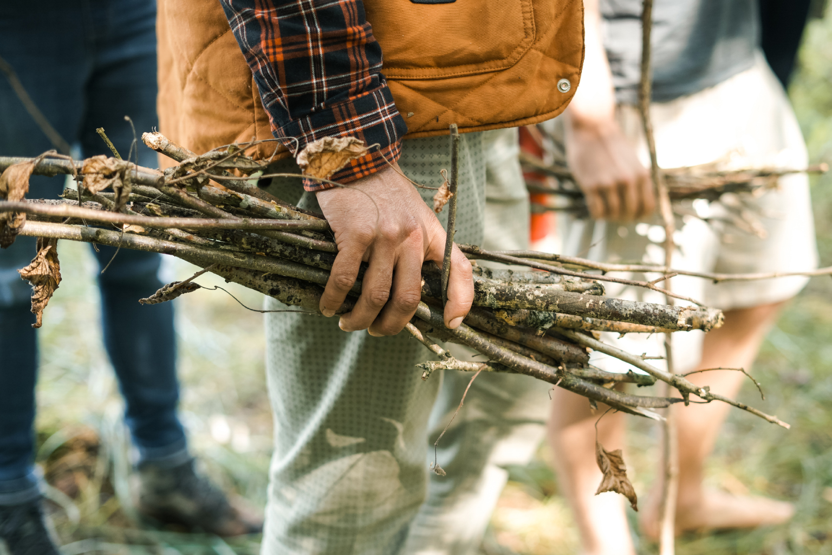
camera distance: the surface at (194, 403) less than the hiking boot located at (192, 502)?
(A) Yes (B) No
B

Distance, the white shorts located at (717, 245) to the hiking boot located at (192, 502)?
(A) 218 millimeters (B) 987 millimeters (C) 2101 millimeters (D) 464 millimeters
B

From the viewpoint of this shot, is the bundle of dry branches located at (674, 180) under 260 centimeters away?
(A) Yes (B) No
A

